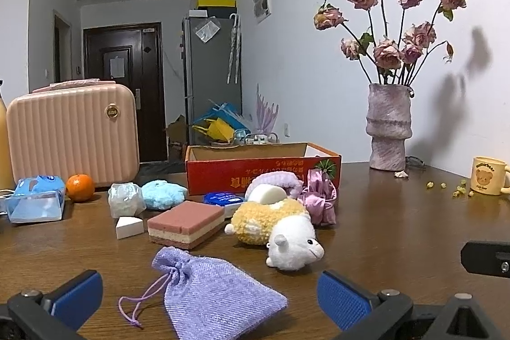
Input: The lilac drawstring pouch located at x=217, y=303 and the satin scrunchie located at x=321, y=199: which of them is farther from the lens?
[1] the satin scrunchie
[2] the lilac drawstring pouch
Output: [1] the satin scrunchie
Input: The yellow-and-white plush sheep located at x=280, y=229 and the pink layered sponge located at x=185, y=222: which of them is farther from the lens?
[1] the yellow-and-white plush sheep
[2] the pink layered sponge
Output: [2] the pink layered sponge
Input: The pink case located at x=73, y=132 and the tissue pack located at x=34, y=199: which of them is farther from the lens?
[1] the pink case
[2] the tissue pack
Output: [1] the pink case
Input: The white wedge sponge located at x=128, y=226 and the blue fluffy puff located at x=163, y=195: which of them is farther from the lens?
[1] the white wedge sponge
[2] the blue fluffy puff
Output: [2] the blue fluffy puff
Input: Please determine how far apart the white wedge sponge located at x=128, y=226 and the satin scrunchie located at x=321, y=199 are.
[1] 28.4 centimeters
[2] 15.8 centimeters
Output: [1] 28.4 centimeters
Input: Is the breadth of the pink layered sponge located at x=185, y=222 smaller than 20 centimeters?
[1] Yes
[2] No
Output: [1] Yes
